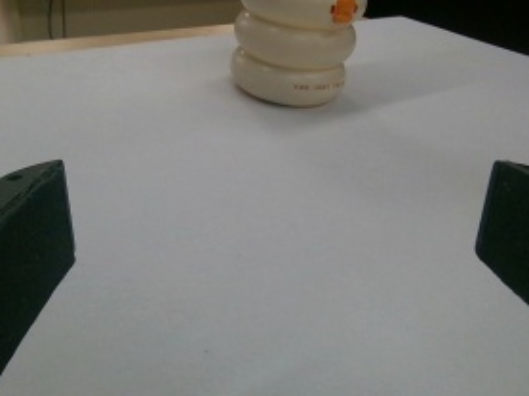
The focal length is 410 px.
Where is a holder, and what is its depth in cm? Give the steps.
Location: (297, 37)
Edge pixels: (235, 21), (352, 51)
Apparent size = √((352 − 235)² + (51 − 21)²) = 121 px
True size ≈ 9.8 cm
Distance = focal length × true size ÷ apparent size = 410 × 9.8 ÷ 121 = 33.2 cm
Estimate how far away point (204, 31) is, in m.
0.56
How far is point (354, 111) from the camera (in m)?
0.36
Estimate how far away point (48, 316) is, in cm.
16.5
